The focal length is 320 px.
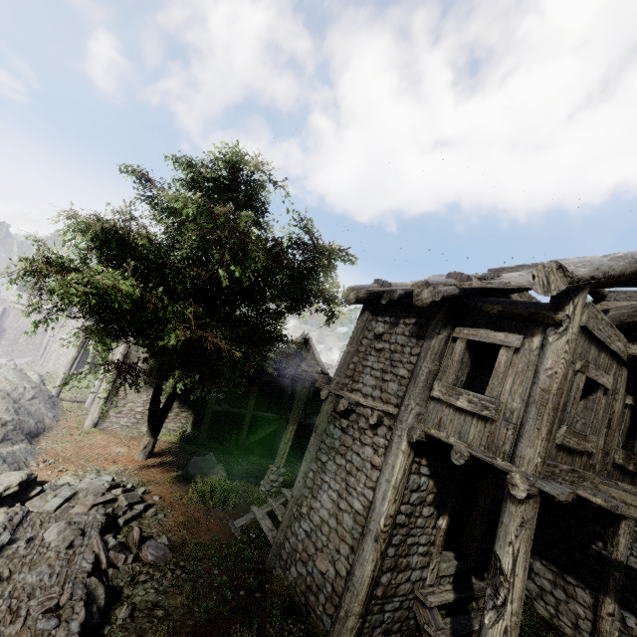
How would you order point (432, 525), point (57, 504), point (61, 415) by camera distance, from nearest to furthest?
1. point (432, 525)
2. point (57, 504)
3. point (61, 415)

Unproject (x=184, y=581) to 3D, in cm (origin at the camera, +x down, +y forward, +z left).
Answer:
(595, 720, 303)

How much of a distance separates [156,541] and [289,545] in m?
3.71

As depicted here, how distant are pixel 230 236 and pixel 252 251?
0.88 metres

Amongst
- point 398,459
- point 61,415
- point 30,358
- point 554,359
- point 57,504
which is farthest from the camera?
point 30,358

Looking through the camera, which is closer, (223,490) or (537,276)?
(537,276)

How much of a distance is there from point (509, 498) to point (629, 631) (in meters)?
5.22

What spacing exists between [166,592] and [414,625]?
17.5ft

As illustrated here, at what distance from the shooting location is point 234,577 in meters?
7.64

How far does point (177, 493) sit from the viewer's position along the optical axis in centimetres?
1158

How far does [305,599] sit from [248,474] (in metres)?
8.89

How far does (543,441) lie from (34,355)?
51.8m

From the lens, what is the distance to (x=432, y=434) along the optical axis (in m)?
6.08

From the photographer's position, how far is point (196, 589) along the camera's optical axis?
707cm

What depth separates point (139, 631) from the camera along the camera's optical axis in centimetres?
589

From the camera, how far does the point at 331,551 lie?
6.72 m

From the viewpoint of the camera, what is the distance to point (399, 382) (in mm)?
7215

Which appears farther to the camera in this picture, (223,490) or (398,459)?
(223,490)

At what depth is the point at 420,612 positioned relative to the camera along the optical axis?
6.50 meters

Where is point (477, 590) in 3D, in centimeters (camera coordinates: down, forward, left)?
(632, 739, -369)

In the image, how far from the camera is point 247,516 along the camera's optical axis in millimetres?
10250

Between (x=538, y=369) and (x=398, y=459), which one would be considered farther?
(x=398, y=459)

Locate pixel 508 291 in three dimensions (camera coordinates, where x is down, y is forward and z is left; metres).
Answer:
(-0.67, 7.78, -4.63)
